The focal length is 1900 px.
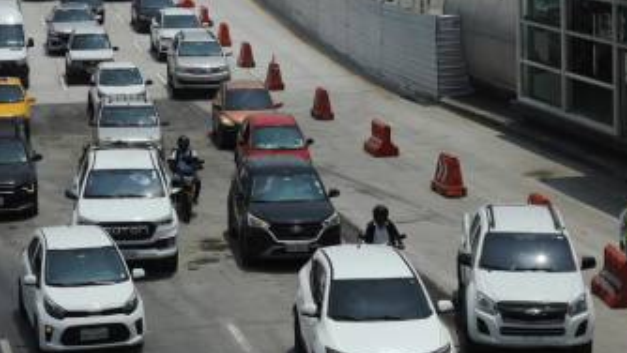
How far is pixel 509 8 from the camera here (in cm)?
4557

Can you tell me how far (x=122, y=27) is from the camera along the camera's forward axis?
2701 inches

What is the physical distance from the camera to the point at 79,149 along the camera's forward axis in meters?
43.9

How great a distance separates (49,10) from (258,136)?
1465 inches

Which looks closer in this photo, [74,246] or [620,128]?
[74,246]

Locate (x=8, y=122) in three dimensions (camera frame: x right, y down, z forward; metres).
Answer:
(-6.31, -1.11, 39.53)

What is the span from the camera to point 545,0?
42237 millimetres

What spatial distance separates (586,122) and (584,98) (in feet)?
2.44

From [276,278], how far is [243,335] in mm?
3783

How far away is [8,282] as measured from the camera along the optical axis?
2948cm

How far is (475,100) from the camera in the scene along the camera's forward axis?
4865 centimetres

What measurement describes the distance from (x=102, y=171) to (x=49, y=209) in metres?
5.10

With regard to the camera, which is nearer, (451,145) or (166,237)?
(166,237)

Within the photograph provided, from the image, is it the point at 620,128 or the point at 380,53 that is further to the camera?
the point at 380,53

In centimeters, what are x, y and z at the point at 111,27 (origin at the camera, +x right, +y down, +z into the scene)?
(-729, -540, 6876)

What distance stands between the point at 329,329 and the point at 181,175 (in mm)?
13671

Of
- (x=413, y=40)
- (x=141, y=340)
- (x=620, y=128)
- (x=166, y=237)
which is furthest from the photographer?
(x=413, y=40)

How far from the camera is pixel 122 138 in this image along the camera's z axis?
131ft

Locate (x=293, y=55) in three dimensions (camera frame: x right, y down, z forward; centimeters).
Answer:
(-64, -391, 6126)

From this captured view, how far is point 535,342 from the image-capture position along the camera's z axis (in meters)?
23.1

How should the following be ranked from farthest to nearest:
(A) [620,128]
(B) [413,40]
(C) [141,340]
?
(B) [413,40], (A) [620,128], (C) [141,340]

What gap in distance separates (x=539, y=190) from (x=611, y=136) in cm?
256

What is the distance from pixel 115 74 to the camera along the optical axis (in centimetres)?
4676
